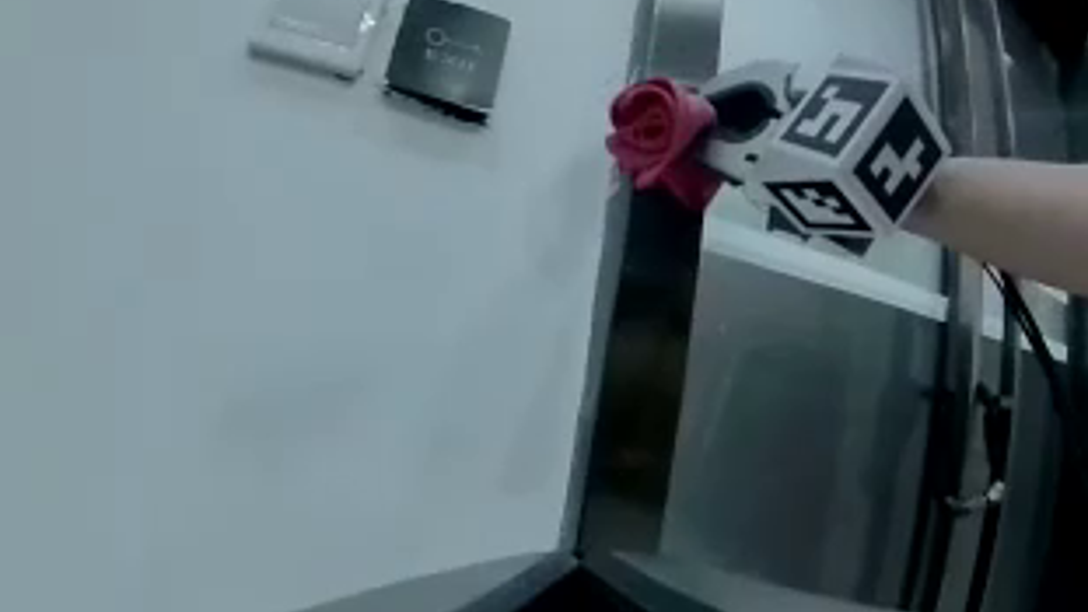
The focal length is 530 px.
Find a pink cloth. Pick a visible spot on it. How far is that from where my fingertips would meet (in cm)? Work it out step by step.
Where the fingertips would meet: pixel (625, 511), depth ≈ 11.0 cm
Pink cloth: pixel (655, 120), depth ≈ 36.0 cm
Forward = object depth - fingertip depth = 36.0 - 11.0 = 25.0 cm
Right of the fingertips ≈ 3.9 cm
Down from the fingertips ≈ -15.7 cm
Straight-line distance = sqrt(forward^2 + right^2 + down^2) = sqrt(25.0^2 + 3.9^2 + (-15.7)^2) = 29.8 cm
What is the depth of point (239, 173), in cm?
32.2
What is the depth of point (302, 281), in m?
0.335
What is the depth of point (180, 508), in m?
0.283
